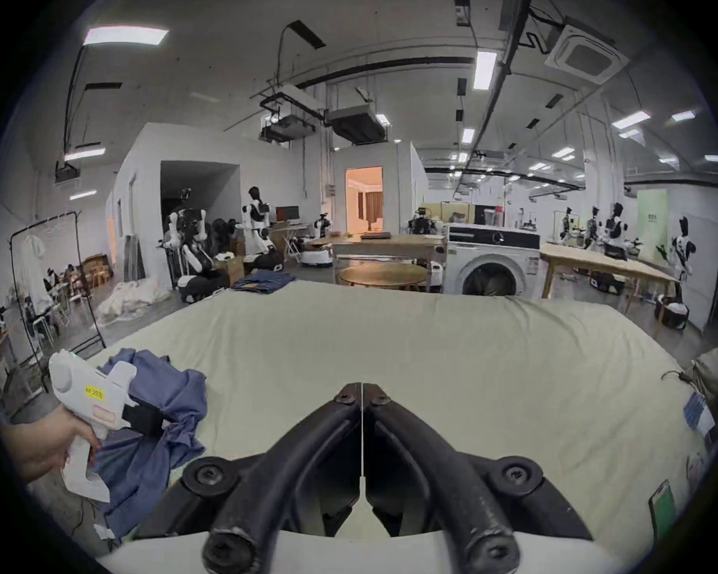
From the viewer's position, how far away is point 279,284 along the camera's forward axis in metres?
1.013

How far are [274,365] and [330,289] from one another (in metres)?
0.575

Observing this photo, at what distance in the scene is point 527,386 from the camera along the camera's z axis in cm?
33.5

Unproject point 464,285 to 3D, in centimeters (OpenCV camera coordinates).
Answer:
(64.4, -0.8, 124.0)

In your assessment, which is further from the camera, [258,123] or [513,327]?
[258,123]

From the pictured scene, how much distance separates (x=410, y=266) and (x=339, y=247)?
785 millimetres

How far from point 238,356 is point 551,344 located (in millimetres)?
845

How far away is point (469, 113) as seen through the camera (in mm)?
5470

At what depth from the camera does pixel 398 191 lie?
571.8cm

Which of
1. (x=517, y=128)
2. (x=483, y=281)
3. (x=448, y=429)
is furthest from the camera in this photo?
(x=517, y=128)

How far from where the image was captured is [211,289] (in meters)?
2.374

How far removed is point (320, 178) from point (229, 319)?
5.860 metres

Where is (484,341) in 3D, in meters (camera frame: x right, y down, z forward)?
(0.339, 0.147, 0.522)

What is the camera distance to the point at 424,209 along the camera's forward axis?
2.567 metres

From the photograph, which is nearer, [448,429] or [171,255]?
[448,429]

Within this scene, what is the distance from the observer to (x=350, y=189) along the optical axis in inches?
251.78

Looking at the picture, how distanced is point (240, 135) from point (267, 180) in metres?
1.379

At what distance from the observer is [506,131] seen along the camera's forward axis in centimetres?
545.1

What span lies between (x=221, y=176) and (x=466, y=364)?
5920mm

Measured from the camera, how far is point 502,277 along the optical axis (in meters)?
1.148

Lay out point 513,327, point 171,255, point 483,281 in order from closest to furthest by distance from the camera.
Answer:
point 513,327, point 483,281, point 171,255

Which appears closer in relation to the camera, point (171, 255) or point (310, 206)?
point (171, 255)

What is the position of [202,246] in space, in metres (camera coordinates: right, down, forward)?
(-2.253, -0.582, 2.621)
